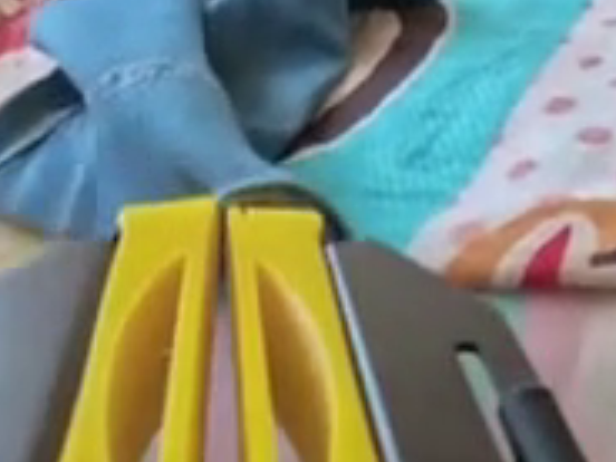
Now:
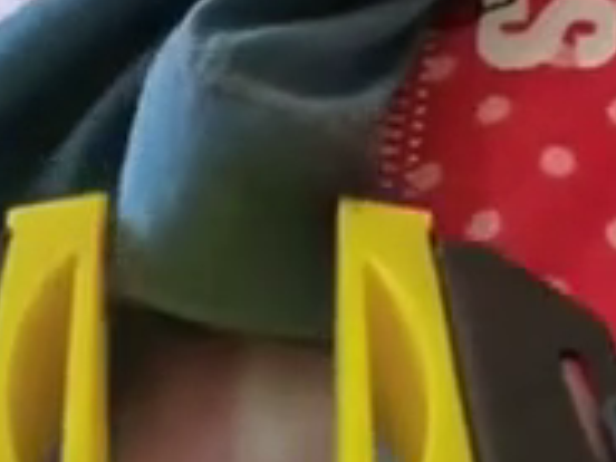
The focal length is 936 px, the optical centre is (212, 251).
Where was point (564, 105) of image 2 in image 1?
out of view
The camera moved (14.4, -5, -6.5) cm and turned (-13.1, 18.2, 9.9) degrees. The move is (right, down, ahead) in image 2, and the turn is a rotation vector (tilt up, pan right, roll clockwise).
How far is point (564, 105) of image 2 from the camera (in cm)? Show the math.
Same point in image 1: out of view, so can't triangulate
Depth by eye ≈ 20.6 cm
